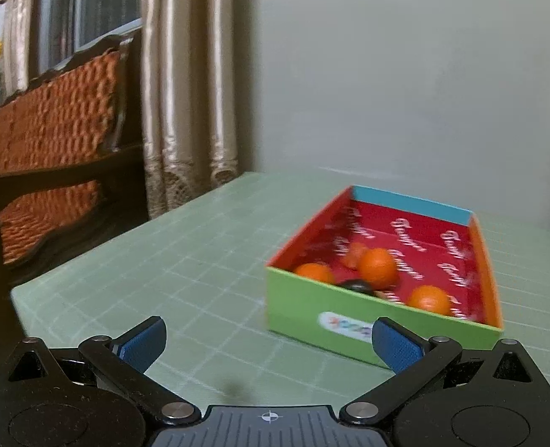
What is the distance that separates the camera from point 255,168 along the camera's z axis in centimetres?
74.4

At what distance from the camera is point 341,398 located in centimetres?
17.1

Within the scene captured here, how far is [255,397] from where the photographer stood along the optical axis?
171 mm

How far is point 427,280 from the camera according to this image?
294 mm

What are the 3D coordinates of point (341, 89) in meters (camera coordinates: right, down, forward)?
(0.134, -0.271, 0.586)

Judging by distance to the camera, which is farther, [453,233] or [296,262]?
[453,233]

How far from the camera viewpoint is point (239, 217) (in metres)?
0.440

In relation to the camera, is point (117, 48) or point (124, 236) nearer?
point (124, 236)

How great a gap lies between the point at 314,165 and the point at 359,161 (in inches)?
3.98

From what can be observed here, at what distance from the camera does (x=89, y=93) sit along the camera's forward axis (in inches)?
28.10

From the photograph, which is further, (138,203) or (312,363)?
(138,203)

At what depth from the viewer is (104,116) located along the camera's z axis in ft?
2.235

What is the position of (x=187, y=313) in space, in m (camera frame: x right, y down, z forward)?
(-0.073, 0.074, 0.246)

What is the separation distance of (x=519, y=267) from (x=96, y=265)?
0.519m

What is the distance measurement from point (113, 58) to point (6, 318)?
0.671 meters

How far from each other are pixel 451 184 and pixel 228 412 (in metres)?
0.610

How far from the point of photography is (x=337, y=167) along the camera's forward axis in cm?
64.7
